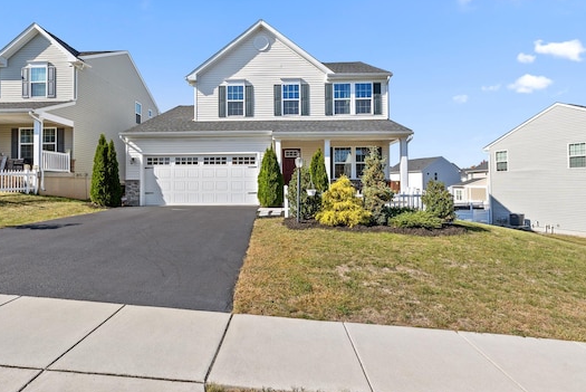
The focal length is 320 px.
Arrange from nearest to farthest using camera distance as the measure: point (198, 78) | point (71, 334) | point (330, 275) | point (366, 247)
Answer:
point (71, 334) → point (330, 275) → point (366, 247) → point (198, 78)

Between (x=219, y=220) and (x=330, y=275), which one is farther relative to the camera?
(x=219, y=220)

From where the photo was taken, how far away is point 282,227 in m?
8.80

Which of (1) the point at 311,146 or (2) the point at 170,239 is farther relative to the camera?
(1) the point at 311,146

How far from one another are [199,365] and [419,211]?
761cm

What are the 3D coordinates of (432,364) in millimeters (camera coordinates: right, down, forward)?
(1253, 1519, 3077)

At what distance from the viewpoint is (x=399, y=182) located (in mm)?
15302

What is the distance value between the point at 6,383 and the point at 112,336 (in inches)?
33.8

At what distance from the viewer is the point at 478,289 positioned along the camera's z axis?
514 cm

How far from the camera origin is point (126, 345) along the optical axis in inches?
116

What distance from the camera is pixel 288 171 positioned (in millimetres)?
15965

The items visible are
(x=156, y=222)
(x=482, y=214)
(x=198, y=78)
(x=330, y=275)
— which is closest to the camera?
(x=330, y=275)

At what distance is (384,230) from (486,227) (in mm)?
3842

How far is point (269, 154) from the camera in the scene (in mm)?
13534

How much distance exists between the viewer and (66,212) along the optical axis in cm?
1096

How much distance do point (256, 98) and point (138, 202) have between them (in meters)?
7.54

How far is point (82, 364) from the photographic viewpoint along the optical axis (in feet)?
8.62

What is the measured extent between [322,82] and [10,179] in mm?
14520

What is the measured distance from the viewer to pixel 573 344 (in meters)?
3.77

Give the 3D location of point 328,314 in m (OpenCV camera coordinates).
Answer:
(0.42, 1.42, 3.98)

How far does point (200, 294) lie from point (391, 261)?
11.5 ft

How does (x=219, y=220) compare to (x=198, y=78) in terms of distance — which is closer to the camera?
(x=219, y=220)

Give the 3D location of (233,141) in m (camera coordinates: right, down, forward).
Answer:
(-2.75, -2.54, 14.53)
